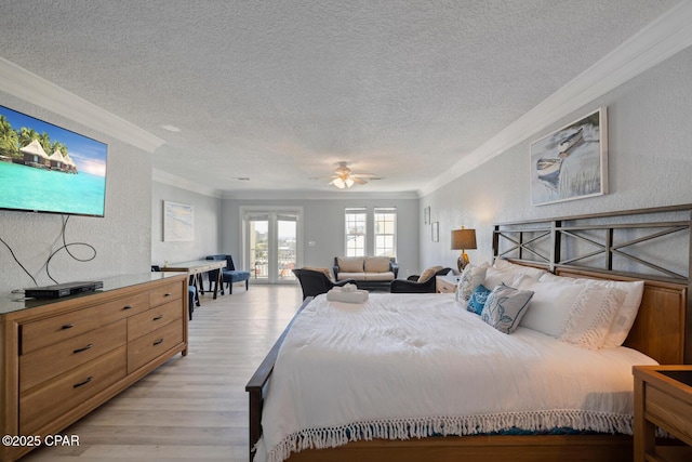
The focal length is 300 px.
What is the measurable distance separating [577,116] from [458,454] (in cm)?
261

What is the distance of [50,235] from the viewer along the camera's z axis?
8.21 feet

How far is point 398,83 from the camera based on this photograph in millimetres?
2363

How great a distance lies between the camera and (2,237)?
2168 mm

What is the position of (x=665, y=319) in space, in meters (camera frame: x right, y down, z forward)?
(1.76, 0.49, 1.66)

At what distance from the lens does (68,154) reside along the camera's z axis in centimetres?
251

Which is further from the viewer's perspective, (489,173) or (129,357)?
(489,173)

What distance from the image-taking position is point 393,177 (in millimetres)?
6152

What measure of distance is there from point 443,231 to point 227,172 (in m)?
4.34

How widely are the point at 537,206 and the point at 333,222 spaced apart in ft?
19.2

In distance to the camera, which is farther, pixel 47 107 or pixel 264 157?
pixel 264 157

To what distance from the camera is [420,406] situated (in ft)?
5.02

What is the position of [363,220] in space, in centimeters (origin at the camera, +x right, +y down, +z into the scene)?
(50, -30, 843)

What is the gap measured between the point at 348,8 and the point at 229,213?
7.57 metres

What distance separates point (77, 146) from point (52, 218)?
2.09ft

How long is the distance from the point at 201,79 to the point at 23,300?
1.90 m

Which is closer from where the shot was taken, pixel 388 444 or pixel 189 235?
pixel 388 444

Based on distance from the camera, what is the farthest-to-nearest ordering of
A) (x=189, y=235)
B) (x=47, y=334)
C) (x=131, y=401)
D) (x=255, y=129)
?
(x=189, y=235), (x=255, y=129), (x=131, y=401), (x=47, y=334)

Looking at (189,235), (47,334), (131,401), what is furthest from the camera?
(189,235)

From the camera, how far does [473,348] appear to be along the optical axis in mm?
1717

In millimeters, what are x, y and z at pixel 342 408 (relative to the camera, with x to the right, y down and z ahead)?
(-19, 901, 1530)

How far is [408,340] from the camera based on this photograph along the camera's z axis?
6.20 ft

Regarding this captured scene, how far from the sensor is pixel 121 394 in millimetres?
2533
